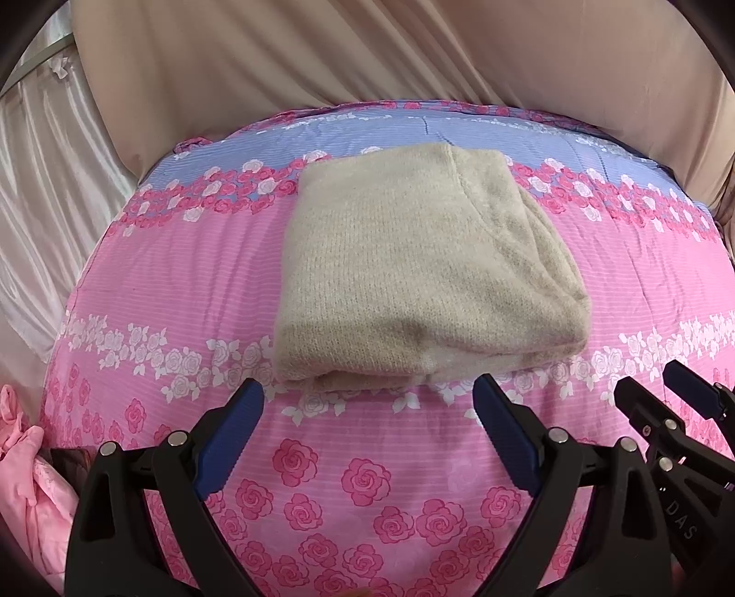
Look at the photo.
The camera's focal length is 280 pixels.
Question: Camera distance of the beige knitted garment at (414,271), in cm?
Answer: 17.9 cm

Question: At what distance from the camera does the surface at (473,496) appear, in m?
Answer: 0.166 m

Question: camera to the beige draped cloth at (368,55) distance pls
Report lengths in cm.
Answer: 38.3 cm

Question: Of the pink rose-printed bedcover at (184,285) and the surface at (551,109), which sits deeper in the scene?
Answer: the surface at (551,109)

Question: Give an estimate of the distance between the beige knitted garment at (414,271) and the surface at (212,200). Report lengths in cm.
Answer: 34.8 cm

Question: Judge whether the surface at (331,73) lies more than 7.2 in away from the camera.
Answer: yes

